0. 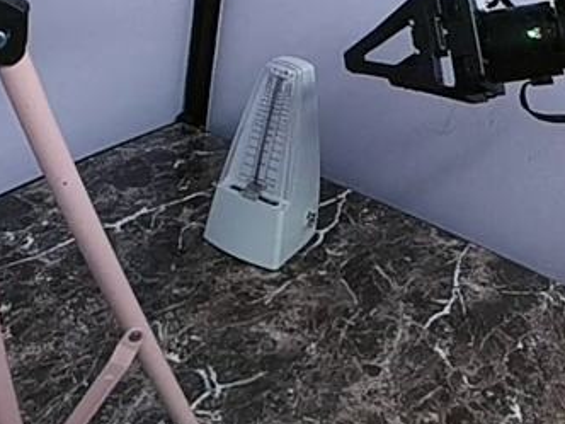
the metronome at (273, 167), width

9.8 cm

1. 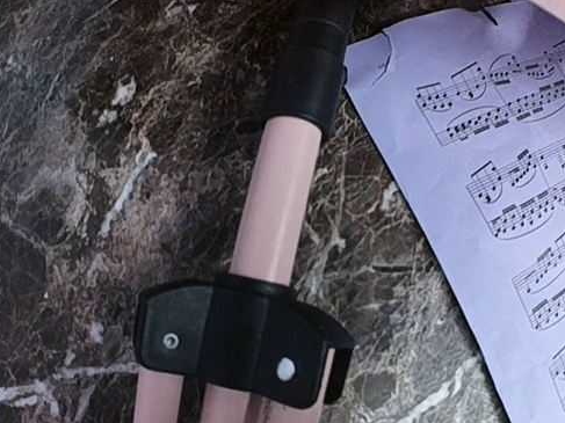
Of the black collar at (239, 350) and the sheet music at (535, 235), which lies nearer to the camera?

the black collar

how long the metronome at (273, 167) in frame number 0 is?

20.8 cm

